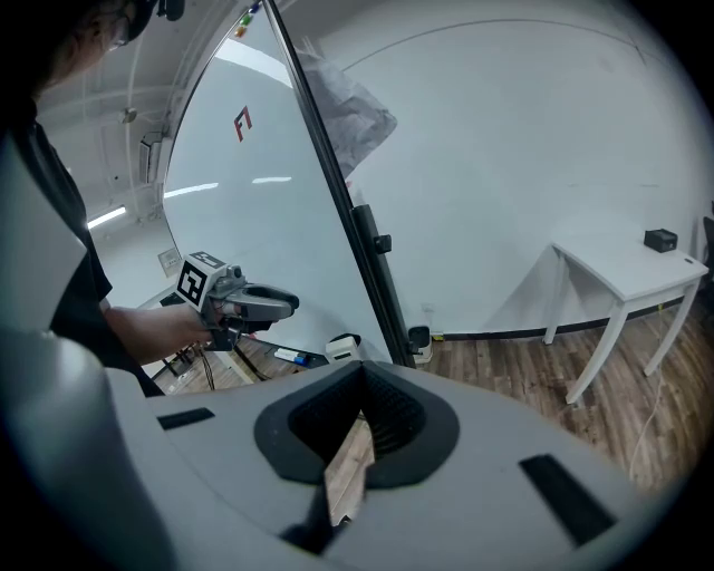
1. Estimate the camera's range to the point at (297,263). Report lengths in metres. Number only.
0.309
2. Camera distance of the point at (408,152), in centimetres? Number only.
78.2
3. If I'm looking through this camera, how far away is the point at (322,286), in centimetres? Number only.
30.9
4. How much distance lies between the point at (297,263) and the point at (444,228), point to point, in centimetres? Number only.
90.2
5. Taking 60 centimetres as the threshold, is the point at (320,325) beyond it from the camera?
no
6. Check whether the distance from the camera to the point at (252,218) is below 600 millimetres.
yes
